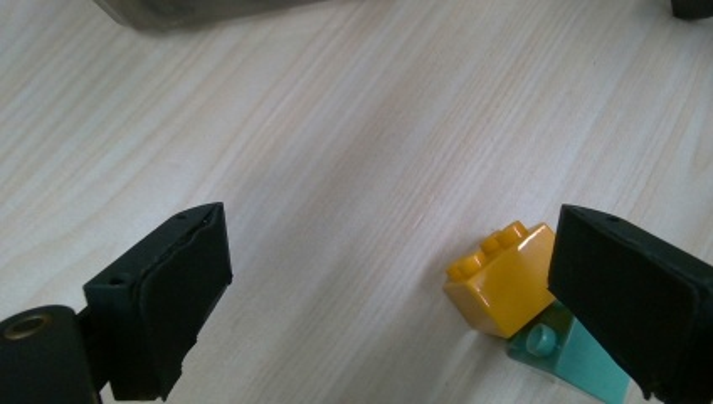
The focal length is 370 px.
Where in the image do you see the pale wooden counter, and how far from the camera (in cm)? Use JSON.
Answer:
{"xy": [337, 152], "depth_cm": 15.2}

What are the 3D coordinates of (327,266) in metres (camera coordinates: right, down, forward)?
(-0.011, 0.025, 0.140)

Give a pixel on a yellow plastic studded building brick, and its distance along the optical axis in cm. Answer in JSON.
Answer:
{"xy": [501, 281], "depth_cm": 10.9}

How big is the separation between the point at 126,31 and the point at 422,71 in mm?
138

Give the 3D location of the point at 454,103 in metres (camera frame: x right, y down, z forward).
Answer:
(0.042, -0.043, 0.157)

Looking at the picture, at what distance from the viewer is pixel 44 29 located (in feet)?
0.55

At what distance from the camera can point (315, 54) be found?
16.4 centimetres

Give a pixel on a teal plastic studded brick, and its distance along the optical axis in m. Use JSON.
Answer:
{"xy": [570, 357], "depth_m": 0.103}

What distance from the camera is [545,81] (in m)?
0.16

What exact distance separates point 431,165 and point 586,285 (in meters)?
0.08

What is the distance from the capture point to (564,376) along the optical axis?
0.336 ft

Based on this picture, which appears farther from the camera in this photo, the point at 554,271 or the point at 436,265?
the point at 436,265

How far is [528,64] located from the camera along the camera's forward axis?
0.532ft

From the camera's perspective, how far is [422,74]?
16.1 cm

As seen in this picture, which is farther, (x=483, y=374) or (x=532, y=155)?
(x=532, y=155)

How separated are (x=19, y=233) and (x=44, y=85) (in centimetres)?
6.7

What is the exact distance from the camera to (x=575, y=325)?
0.10 metres

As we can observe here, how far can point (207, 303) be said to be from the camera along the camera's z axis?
8.1 centimetres

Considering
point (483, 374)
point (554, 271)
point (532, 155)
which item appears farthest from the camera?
point (532, 155)
